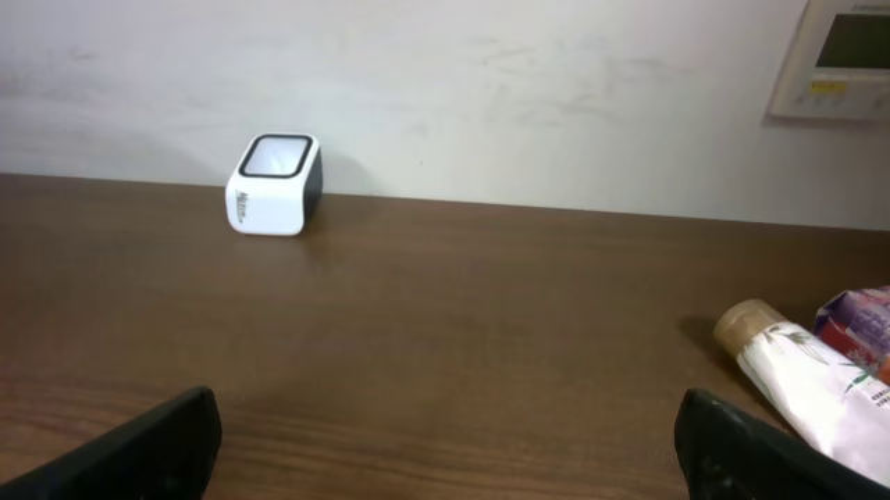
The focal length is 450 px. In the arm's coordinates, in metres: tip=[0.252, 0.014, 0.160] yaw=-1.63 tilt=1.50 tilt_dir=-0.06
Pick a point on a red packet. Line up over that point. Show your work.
Red packet: pixel (862, 322)
Spot straight below the gripper: below the picture
Offset right in the picture ≈ 0.327 m
Offset up in the picture ≈ 0.210 m
Picture right, in the arm's axes = (cos(yaw), sin(yaw)) = (cos(-1.63), sin(-1.63)) = (-0.059, -0.998)
Picture up, in the arm's axes = (-sin(yaw), cos(yaw)) = (0.998, -0.059)
Move = offset right · picture right + offset up · picture up = 0.327 · (-0.059, -0.998) + 0.210 · (0.998, -0.059) = (0.190, -0.339) m
Target = tip + move = (0.252, 0.014) + (0.190, -0.339) = (0.442, -0.325) m
Distance to move = √(0.190² + (-0.339)²) = 0.389 m
Lined up before the move (within 0.02 m)? 0.389 ≥ 0.02, so no
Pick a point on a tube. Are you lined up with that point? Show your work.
Tube: pixel (800, 382)
Spot straight below the gripper: below the picture
Offset right in the picture ≈ 0.244 m
Offset up in the picture ≈ 0.155 m
Picture right, in the arm's axes = (cos(yaw), sin(yaw)) = (cos(-1.63), sin(-1.63)) = (-0.059, -0.998)
Picture up, in the arm's axes = (-sin(yaw), cos(yaw)) = (0.998, -0.059)
Move = offset right · picture right + offset up · picture up = 0.244 · (-0.059, -0.998) + 0.155 · (0.998, -0.059) = (0.140, -0.253) m
Target = tip + move = (0.252, 0.014) + (0.140, -0.253) = (0.392, -0.239) m
Distance to move = √(0.140² + (-0.253)²) = 0.289 m
Lined up (within 0.02 m)? 0.289 ≥ 0.02, so no
